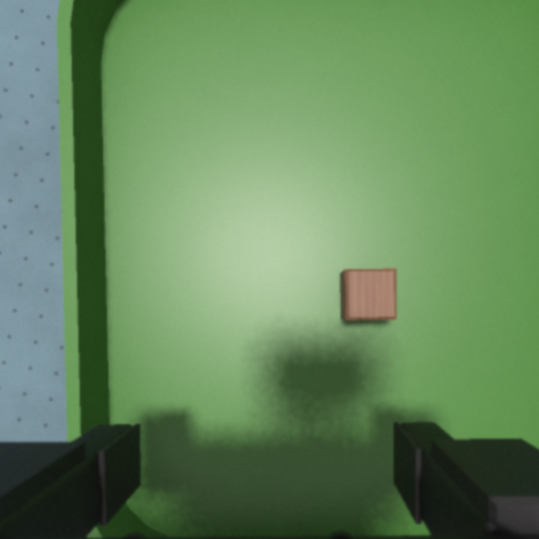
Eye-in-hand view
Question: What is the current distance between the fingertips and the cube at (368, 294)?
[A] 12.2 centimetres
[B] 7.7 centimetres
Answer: B

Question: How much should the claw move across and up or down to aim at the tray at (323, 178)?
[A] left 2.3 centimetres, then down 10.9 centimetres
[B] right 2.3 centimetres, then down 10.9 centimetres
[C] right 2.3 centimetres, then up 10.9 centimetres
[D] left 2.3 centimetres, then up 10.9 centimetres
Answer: C

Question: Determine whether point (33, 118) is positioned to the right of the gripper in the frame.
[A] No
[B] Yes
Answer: A

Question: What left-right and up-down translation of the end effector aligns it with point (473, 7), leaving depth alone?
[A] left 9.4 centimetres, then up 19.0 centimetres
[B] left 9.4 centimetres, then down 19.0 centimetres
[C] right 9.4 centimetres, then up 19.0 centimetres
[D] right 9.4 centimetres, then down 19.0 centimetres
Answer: C

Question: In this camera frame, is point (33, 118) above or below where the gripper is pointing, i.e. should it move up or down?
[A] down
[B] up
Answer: B

